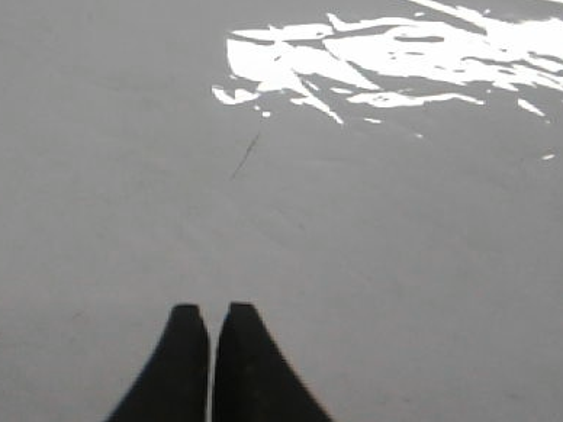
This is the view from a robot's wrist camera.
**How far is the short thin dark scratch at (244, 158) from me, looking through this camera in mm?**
Roughly 211 millimeters from the viewpoint.

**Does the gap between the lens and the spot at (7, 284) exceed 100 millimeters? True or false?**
True.

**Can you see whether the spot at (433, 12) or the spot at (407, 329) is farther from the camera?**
The spot at (433, 12) sits farther back.

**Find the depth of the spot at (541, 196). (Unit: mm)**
Roughly 216 millimeters.

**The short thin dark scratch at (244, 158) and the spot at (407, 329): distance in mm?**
66 millimeters or so.

